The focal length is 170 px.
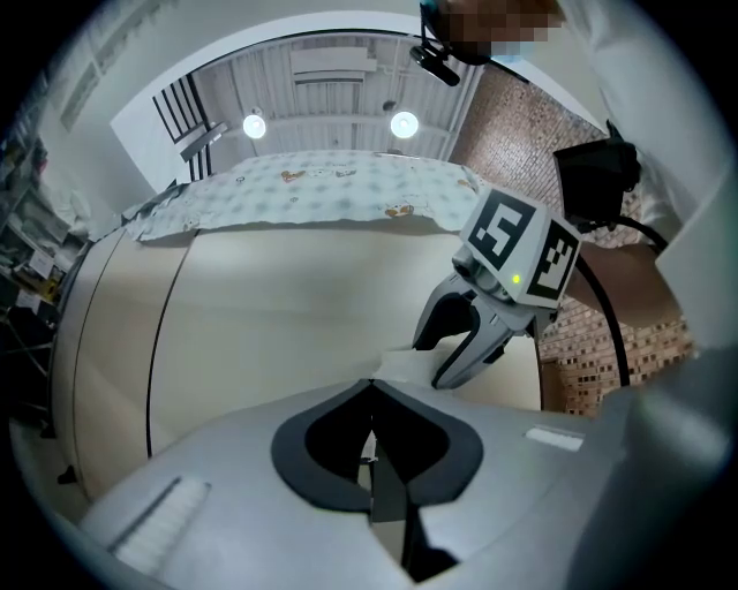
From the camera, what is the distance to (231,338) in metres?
0.276

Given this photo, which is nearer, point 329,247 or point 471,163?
point 329,247

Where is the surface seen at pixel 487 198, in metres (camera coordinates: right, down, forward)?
(0.098, -0.078, 0.115)

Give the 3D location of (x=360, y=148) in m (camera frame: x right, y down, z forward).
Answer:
(-0.191, -3.752, 3.683)

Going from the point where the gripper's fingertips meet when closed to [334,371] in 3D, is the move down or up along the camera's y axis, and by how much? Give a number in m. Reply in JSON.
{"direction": "down", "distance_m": 0.074}

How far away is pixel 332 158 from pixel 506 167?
282.6 cm

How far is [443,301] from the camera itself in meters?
0.193

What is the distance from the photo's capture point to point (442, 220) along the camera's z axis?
1.302 ft

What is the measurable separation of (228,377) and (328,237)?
1.138ft

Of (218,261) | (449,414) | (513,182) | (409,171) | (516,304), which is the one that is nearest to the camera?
(449,414)

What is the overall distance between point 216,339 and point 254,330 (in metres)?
0.093

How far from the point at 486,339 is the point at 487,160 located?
11.846 ft

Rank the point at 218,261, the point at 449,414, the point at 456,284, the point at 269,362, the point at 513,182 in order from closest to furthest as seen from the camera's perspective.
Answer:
the point at 449,414 < the point at 456,284 < the point at 269,362 < the point at 218,261 < the point at 513,182

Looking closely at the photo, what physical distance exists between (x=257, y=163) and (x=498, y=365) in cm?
97.0

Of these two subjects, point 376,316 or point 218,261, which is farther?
point 218,261

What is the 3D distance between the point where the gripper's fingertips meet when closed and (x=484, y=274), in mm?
121

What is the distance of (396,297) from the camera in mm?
321

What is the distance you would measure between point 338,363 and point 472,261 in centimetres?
24.1

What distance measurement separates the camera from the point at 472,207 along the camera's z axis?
422 mm

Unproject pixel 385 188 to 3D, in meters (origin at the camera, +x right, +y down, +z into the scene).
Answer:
(0.048, -0.286, 0.426)

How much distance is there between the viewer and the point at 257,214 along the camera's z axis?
0.378m

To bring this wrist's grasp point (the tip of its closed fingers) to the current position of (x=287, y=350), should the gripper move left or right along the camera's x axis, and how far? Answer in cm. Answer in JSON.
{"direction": "left", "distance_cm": 14.6}

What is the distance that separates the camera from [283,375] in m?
0.258

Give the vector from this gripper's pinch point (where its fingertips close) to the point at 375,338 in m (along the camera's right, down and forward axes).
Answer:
(0.005, 0.023, 0.180)

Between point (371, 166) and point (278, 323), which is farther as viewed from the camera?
point (371, 166)

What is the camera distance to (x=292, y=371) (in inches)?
10.28

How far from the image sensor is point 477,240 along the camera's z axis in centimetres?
12.9
